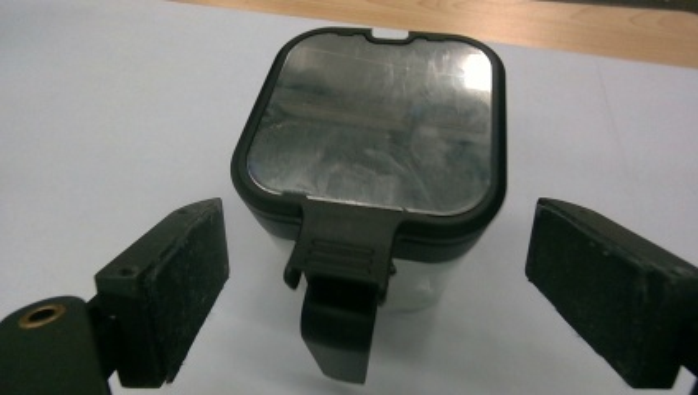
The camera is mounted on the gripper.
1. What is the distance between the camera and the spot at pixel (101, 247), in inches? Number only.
7.3
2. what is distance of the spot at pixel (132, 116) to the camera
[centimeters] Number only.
23.2
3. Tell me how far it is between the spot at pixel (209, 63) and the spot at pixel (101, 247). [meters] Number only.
0.143
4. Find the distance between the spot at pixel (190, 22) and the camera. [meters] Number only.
0.281
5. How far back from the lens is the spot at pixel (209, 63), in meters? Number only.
0.253
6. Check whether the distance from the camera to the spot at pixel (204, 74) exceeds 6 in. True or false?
True
